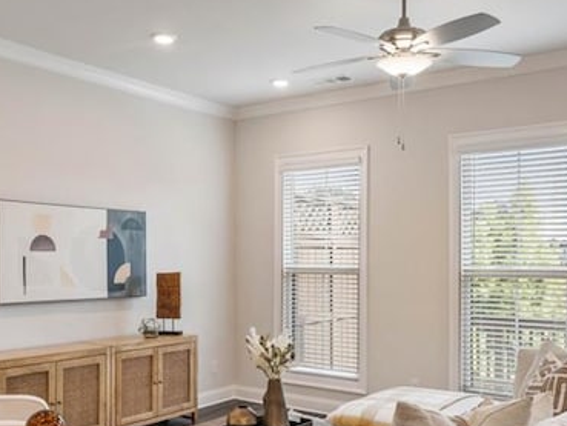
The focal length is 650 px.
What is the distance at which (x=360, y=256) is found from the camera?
578cm

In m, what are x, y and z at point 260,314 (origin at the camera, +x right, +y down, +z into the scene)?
(-0.23, 1.02, 6.40)

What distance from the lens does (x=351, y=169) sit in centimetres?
595

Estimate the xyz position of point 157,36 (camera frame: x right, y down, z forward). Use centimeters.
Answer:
(-86, -120, 451)

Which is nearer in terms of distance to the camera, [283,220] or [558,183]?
[558,183]

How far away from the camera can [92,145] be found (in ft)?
17.3

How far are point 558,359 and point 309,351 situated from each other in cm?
287

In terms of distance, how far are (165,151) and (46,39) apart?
5.29ft

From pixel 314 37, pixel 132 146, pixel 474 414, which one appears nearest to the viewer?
pixel 474 414

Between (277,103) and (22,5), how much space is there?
2.81 meters

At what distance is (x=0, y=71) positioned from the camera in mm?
4650

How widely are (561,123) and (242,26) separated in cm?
243

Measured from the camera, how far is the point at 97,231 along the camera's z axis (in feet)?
17.0

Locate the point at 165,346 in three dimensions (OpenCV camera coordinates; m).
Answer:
(-0.96, 1.09, 5.17)

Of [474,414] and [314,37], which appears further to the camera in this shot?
[314,37]

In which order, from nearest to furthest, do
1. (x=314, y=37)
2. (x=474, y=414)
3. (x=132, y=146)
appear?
1. (x=474, y=414)
2. (x=314, y=37)
3. (x=132, y=146)

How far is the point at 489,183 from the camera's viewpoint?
5.13 meters

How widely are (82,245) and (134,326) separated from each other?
0.91 meters

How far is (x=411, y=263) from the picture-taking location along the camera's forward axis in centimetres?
548

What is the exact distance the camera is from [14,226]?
4595 millimetres

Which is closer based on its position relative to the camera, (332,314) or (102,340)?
(102,340)

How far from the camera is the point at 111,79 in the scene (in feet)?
17.7

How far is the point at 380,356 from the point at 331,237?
1.19m
